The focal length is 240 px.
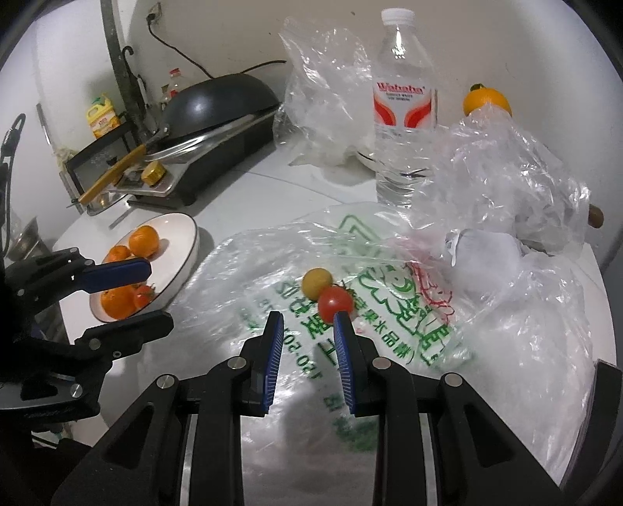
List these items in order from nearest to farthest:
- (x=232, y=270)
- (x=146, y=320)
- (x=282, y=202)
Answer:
1. (x=146, y=320)
2. (x=232, y=270)
3. (x=282, y=202)

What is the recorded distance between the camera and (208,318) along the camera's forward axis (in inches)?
7.59

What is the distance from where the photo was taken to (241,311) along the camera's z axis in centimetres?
20.1

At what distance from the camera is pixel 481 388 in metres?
0.116

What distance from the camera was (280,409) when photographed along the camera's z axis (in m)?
0.140

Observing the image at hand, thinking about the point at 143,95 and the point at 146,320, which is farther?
the point at 143,95

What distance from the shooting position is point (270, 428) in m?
0.130

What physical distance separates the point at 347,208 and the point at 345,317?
122mm

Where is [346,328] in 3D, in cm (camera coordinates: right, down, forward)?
(1.7, 3.4, 10.3)

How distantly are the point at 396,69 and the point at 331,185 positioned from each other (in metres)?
0.200

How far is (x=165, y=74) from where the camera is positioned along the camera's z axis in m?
0.617

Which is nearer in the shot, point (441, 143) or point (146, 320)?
point (146, 320)

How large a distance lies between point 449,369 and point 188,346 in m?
0.211

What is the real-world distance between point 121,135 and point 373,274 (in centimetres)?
119.1

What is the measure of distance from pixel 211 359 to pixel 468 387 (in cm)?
18.0

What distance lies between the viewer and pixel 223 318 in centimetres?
19.4

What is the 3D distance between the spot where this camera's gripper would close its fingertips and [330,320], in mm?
48

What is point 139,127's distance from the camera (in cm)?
79.4

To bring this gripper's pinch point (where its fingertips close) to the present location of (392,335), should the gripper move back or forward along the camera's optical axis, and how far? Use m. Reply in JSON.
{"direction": "forward", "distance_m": 0.038}

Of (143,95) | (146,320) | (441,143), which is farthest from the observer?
(143,95)

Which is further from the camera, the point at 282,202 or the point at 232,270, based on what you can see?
the point at 282,202

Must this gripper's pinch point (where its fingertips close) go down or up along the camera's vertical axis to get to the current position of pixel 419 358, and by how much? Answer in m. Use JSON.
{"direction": "down", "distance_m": 0.039}

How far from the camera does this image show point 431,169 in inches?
6.61

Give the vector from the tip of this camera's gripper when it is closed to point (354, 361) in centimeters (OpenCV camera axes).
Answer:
(1.6, 0.4, -4.7)

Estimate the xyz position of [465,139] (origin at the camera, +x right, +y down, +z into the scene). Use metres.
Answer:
(0.119, -0.087, 0.138)

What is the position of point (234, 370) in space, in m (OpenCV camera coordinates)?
(-0.026, 0.041, 0.074)

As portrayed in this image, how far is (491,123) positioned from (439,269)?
0.406 feet
